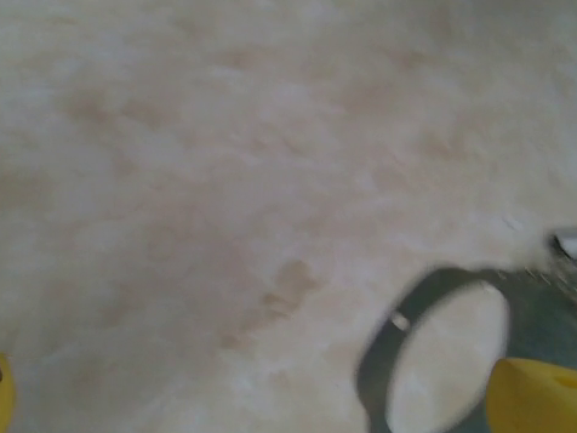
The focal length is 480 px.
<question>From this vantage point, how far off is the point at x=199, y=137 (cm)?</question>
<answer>35.8 centimeters</answer>
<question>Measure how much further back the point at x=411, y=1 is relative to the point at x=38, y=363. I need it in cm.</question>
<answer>13.9 centimeters</answer>
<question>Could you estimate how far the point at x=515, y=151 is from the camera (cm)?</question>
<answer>36.4 centimeters</answer>
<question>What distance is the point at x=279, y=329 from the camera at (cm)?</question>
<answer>30.2 centimeters</answer>
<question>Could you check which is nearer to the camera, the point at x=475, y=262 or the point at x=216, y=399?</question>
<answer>the point at x=216, y=399</answer>
